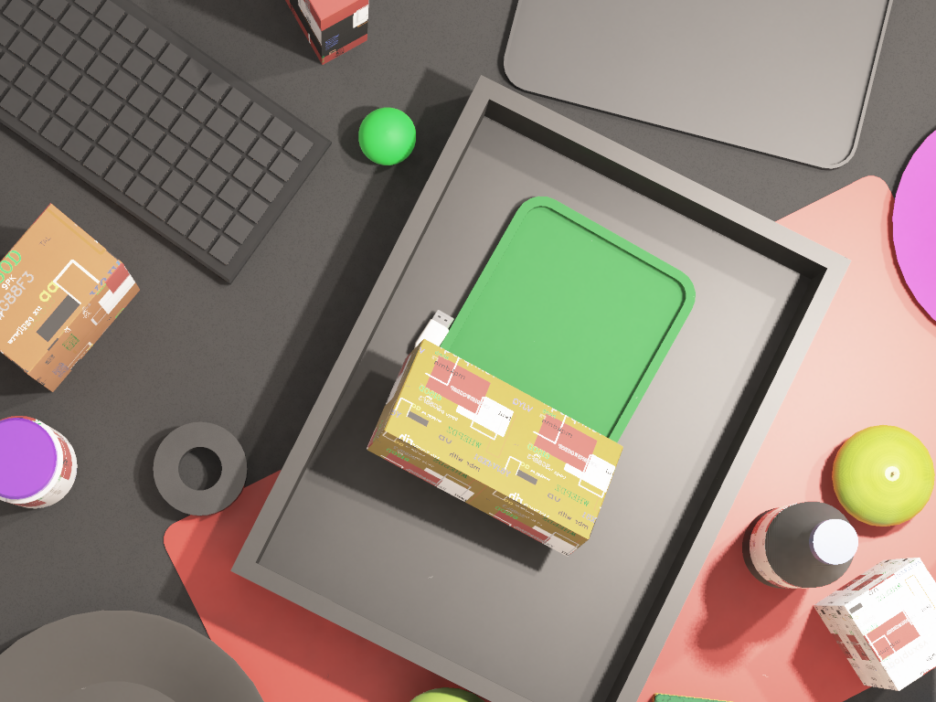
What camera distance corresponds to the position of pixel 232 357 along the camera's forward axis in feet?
6.930

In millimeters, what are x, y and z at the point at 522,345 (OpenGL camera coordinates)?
(40, 4, -2115)

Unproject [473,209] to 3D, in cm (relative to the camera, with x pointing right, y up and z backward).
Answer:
(0.4, 10.5, -212.5)

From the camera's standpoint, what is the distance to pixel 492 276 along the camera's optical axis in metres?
2.118

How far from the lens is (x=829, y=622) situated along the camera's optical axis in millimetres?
2089

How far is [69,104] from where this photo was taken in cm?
210.6

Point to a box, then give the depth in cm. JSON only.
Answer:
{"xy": [58, 297], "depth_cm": 194.0}

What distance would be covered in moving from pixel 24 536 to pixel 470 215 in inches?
15.98

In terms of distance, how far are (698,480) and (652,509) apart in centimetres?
4.1

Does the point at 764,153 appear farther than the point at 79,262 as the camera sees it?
Yes

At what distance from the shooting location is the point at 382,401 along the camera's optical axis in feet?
6.922

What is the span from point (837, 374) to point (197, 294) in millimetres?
481

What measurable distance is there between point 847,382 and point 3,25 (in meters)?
0.682

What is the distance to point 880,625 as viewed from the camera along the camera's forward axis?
6.496 feet

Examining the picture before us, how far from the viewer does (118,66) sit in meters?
2.113

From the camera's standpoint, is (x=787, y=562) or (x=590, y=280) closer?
(x=787, y=562)

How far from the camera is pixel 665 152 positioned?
7.021 ft

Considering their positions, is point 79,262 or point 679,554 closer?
point 79,262
